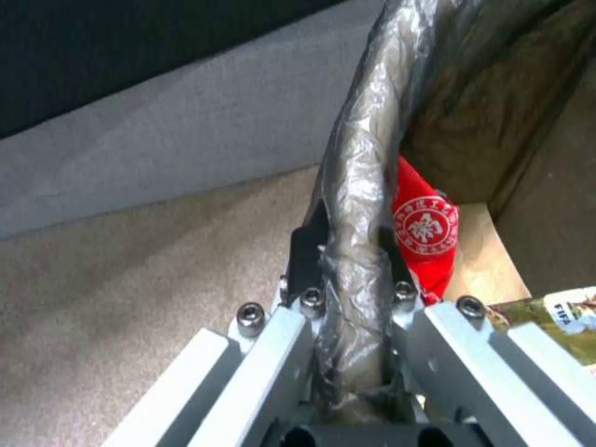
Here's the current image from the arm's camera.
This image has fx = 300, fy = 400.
### What's the range from the camera to the spot at (19, 269)?
roughly 37.7 cm

### Estimate the true distance between the spot at (187, 189) and the spot at (19, 269).
roughly 21.7 cm

### The spot at (423, 141) vs the spot at (57, 161): is the first one nearer the camera?
yes

### What's the distance to the spot at (184, 24) from the camera position?
roughly 25.3 cm

### how far away is the spot at (210, 243) from the camera in this shot
roughly 40.5 cm

### When you look at this picture and think about how far things are from the camera, which would you say is nearer, the spot at (187, 189) or the spot at (33, 43)?
the spot at (33, 43)

